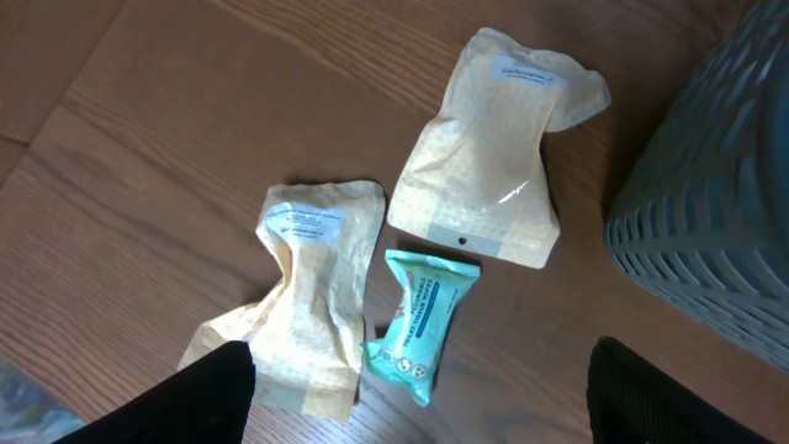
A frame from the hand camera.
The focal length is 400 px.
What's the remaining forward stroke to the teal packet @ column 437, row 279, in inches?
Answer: 8.7 in
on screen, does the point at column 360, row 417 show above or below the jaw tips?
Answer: Below
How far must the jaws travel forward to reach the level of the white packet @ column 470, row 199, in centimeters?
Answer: 26.2 cm
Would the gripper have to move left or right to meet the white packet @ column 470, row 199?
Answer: Right
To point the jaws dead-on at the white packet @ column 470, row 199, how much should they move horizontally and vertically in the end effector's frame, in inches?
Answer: Right: 2.6 in; down: 2.6 in
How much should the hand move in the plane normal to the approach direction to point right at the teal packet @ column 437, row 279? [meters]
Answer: Right: 0.035 m; down: 0.126 m
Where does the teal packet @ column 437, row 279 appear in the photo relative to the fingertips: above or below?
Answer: Above
